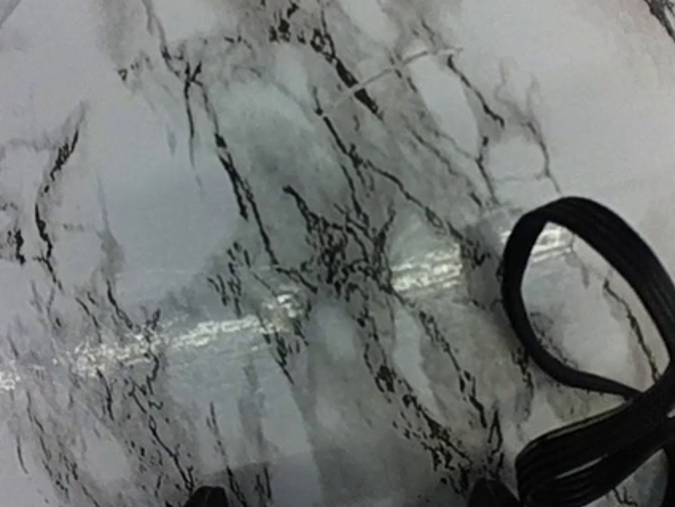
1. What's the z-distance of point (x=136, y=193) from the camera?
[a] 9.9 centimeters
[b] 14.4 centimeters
a
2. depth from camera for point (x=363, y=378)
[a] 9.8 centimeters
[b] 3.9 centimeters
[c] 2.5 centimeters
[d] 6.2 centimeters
a
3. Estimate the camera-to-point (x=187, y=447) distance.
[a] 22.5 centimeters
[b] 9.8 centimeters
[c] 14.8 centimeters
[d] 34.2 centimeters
b
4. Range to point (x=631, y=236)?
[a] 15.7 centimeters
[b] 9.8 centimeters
b
